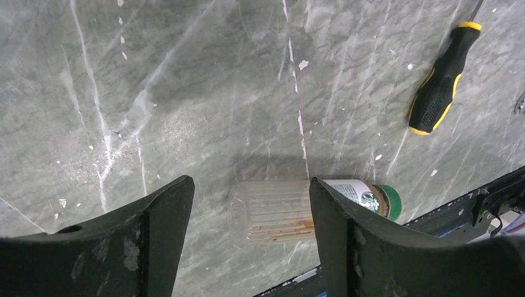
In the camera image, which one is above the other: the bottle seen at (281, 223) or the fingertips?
the fingertips

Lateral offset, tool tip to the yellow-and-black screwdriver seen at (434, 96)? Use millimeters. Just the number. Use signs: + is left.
-163

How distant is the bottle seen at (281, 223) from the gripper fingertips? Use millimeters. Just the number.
75

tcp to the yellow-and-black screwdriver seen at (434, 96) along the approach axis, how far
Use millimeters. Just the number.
111

